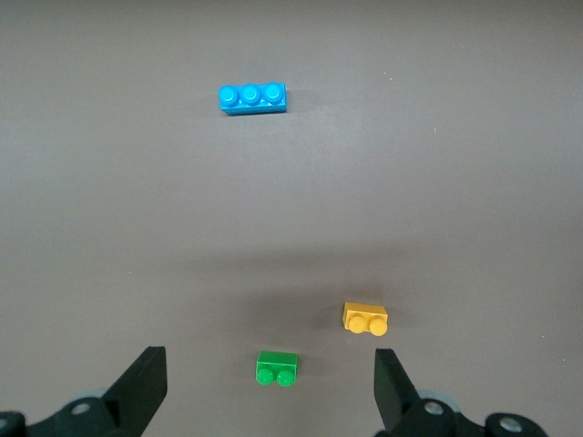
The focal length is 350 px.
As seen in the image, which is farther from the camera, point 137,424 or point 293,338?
point 293,338

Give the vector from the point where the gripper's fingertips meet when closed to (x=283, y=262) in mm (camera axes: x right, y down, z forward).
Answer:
(-7, 2, 400)

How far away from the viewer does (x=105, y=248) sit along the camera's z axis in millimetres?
568

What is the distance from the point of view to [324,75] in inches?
20.64

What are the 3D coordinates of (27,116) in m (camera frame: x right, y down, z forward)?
(-0.413, -0.165, 0.542)

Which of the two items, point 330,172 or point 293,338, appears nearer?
point 330,172

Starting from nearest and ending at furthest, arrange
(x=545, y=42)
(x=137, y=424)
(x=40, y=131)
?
(x=137, y=424), (x=545, y=42), (x=40, y=131)

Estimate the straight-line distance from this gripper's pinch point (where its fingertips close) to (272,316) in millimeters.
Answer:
423

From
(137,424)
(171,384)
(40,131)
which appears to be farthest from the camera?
(171,384)

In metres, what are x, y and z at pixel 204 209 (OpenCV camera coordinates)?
(-0.141, -0.020, 0.555)

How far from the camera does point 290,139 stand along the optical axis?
53.8cm

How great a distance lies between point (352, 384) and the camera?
1.937ft

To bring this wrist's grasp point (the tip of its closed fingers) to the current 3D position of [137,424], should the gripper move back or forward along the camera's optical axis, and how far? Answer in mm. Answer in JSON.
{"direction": "back", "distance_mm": 42}

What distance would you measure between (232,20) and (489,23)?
37.5 centimetres

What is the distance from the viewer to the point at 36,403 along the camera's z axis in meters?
0.609

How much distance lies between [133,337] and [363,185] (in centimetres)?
45.4

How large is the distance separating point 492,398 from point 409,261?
0.279 m

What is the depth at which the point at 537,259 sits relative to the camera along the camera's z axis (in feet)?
1.815

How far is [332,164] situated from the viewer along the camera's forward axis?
542mm

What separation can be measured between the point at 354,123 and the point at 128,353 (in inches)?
20.79

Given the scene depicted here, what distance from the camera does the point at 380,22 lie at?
512 millimetres

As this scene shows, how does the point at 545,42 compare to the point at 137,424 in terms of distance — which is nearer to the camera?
the point at 137,424

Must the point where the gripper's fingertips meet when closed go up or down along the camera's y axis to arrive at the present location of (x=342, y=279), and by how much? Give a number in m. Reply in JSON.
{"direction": "down", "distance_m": 0.030}

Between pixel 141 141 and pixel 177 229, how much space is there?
0.482 feet

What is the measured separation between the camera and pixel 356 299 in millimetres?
570

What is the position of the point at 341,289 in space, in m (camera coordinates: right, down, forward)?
(0.075, 0.107, 0.568)

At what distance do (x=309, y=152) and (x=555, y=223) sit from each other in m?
0.399
